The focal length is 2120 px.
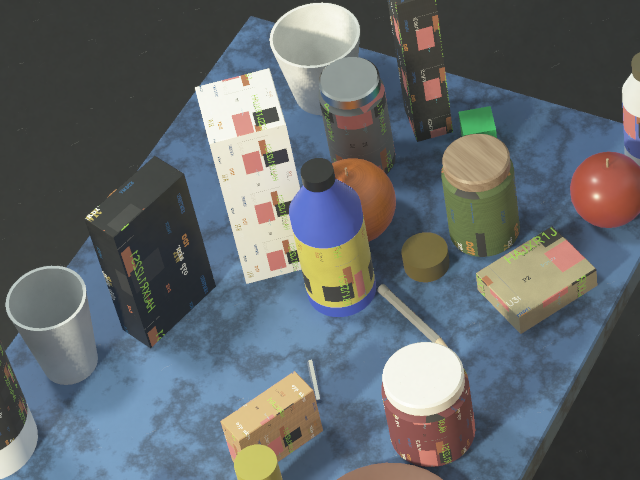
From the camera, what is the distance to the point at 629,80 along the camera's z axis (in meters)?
2.006

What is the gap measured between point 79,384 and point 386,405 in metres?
0.324

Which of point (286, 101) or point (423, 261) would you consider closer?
point (423, 261)

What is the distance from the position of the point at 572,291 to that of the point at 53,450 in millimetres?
502

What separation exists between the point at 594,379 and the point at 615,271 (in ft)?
2.262

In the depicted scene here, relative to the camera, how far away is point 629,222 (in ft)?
6.661

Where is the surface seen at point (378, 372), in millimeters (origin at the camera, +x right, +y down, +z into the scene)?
(54, 123, 1958)

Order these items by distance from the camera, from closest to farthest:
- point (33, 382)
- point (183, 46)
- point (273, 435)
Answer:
point (273, 435), point (33, 382), point (183, 46)

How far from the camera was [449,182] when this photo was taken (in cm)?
196.3

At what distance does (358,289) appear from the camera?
6.506 feet

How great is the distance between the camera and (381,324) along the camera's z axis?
199.3 centimetres

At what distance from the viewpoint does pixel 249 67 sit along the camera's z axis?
7.325 ft

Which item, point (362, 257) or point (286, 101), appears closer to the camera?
point (362, 257)

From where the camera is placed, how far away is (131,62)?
3139mm

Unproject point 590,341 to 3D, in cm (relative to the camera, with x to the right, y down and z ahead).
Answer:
(24.9, 9.3, 194.8)

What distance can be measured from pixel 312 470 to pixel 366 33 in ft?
4.318

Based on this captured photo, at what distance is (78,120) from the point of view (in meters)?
3.078
